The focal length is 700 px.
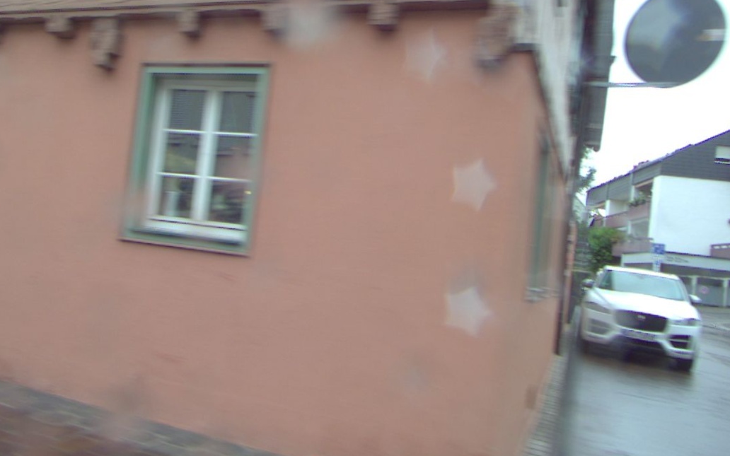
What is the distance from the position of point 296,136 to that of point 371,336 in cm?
141

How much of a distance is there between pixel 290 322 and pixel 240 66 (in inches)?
70.9

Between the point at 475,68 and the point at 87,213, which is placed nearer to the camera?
the point at 475,68

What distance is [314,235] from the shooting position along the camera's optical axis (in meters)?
4.73

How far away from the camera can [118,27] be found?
206 inches

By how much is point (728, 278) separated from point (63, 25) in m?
44.7

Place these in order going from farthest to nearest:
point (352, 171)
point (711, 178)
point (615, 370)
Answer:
point (711, 178), point (615, 370), point (352, 171)

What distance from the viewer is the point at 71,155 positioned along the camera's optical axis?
5.37 meters

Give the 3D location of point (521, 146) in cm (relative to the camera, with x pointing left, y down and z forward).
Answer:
(-95, -48, 441)

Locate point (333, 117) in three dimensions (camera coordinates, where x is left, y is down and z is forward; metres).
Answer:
(0.22, -0.72, 4.71)

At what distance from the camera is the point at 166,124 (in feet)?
17.4

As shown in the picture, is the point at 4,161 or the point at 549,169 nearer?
the point at 4,161

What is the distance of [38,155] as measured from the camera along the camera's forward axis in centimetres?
542

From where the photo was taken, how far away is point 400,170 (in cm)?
457

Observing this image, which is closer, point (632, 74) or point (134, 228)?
point (632, 74)

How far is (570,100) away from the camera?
9.62 meters

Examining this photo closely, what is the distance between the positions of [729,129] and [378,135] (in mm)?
52147

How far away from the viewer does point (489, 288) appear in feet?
14.3

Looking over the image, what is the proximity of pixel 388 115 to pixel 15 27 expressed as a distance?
335 cm

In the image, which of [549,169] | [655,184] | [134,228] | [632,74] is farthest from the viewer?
[655,184]

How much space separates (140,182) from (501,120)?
2685 millimetres

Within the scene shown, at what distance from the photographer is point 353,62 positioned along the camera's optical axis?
15.4 feet

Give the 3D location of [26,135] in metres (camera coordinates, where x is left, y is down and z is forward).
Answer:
(2.77, -0.73, 5.46)
